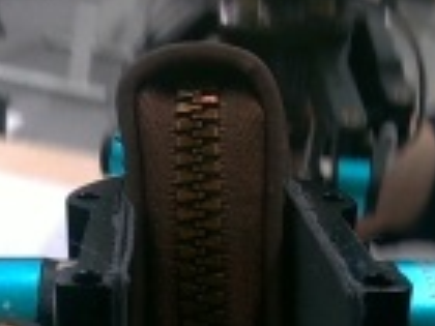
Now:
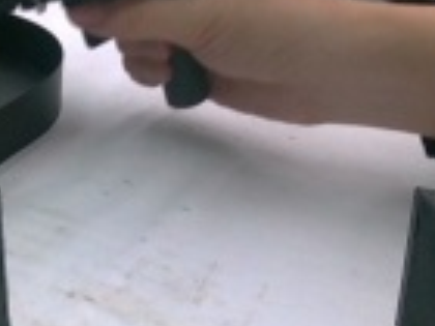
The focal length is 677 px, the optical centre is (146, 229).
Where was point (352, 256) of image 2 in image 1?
out of view
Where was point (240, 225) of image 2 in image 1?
out of view
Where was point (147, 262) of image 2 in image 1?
out of view
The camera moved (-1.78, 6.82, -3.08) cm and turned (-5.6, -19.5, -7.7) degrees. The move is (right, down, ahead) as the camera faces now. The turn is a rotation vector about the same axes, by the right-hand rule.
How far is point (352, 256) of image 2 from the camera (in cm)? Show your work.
Match in image 1: out of view, so can't triangulate
Depth: about 29.7 cm
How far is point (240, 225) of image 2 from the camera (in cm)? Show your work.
Match in image 1: out of view, so can't triangulate
Depth: about 30.8 cm
